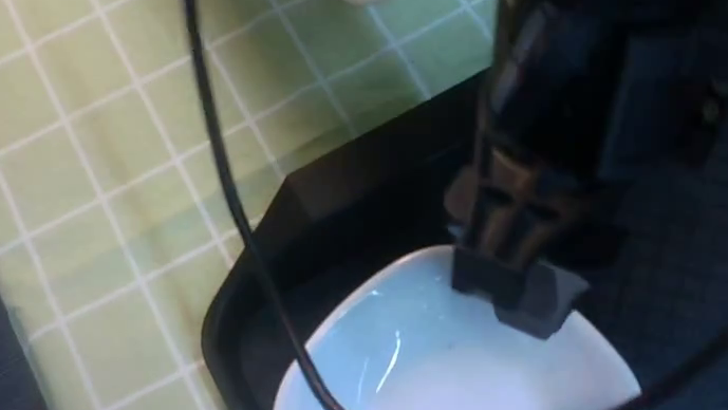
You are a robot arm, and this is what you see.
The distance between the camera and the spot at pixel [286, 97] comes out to 46.2cm.
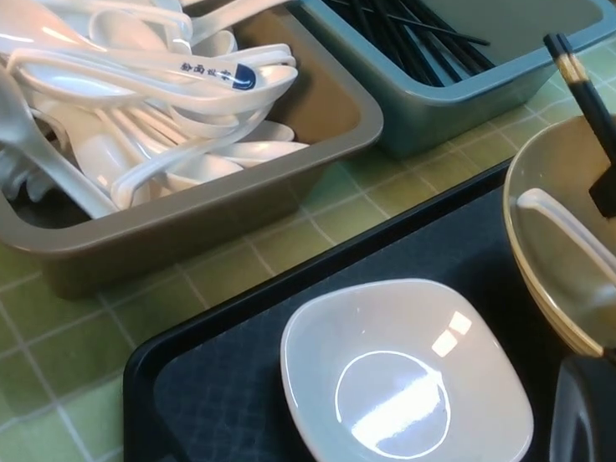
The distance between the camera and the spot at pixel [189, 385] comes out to 41.7cm.
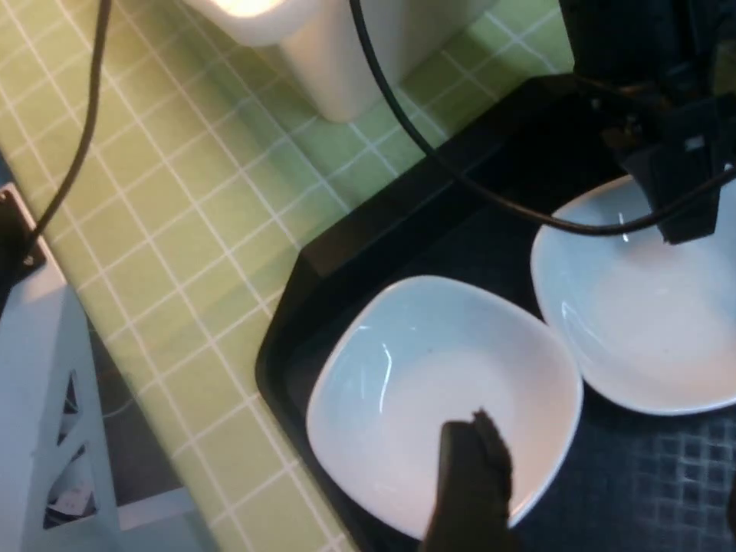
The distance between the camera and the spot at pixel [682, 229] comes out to 33.6cm.
